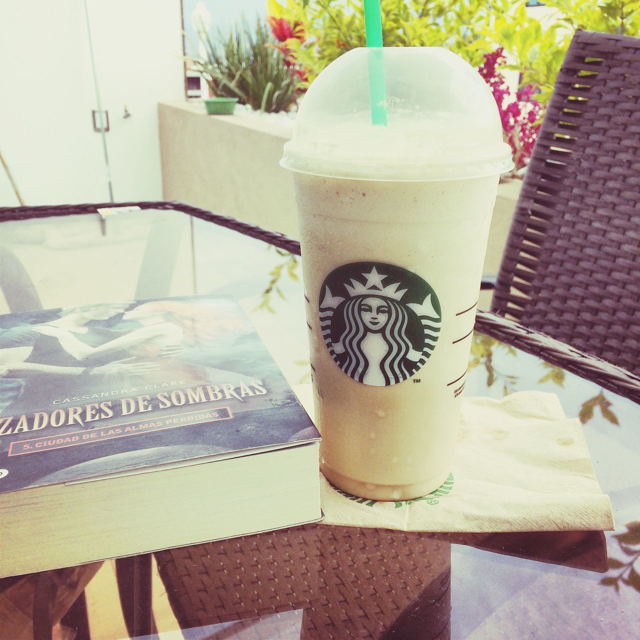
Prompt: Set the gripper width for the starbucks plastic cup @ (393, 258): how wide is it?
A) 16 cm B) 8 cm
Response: B)

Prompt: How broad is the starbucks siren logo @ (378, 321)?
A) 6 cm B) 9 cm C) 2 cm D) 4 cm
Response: A)

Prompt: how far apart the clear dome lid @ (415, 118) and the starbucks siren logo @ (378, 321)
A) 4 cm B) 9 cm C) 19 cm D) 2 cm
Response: B)

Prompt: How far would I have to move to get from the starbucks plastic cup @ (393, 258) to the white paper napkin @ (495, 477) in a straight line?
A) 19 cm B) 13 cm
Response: B)

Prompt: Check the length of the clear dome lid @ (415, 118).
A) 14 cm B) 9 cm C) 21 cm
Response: B)

